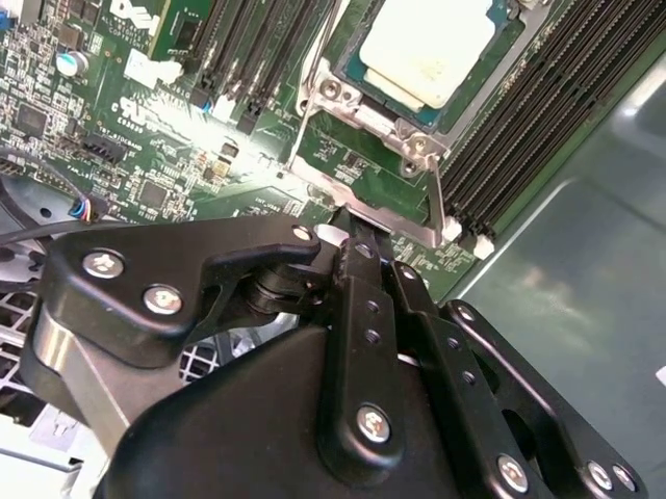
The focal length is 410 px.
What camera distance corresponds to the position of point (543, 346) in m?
0.16

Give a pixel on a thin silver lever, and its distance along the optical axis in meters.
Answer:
(441, 203), 0.193 meters

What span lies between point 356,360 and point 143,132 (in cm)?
15.9

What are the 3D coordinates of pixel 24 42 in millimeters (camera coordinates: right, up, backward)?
(-124, 83, -165)

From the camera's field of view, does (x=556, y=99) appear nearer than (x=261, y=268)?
No

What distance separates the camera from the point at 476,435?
69 mm

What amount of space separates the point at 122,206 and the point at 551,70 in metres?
0.21

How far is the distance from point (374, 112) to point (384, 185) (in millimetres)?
37

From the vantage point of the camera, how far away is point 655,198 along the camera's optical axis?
0.489 ft

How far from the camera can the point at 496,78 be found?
0.17 m

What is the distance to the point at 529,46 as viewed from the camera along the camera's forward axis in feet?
0.55

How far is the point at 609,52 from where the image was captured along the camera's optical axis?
0.557ft

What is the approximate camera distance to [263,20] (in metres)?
0.16

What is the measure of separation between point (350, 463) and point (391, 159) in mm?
156

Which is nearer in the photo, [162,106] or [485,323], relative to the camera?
[485,323]

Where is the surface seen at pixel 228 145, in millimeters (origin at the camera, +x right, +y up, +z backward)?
(-47, 47, -187)

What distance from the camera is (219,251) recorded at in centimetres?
9.0

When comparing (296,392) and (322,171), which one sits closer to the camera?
(296,392)
